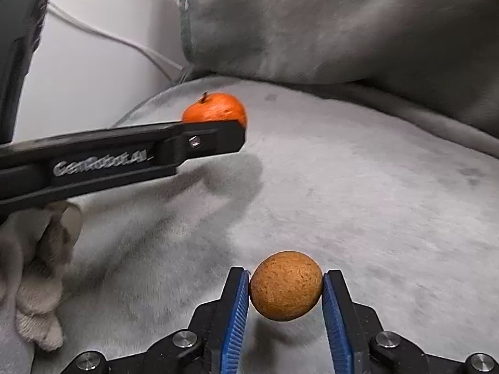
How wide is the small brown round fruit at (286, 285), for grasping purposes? It's about 26mm across.
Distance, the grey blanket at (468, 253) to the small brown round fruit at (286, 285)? About 111mm, straight-line.
